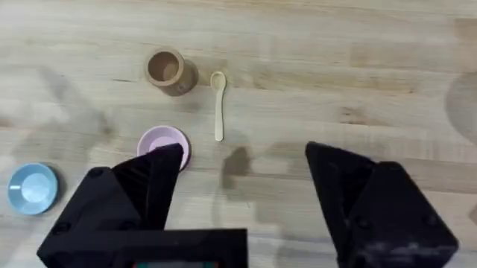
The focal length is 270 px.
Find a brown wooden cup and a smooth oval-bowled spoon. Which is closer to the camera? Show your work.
Brown wooden cup: pixel (177, 83), depth ≈ 38.7 cm
Smooth oval-bowled spoon: pixel (218, 77), depth ≈ 43.3 cm
Depths: 38.7 < 43.3
Closer to the camera: brown wooden cup
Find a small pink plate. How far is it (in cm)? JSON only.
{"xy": [162, 135], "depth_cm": 42.3}
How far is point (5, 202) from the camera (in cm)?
42.8
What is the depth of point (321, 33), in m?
0.44
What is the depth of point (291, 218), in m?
0.41
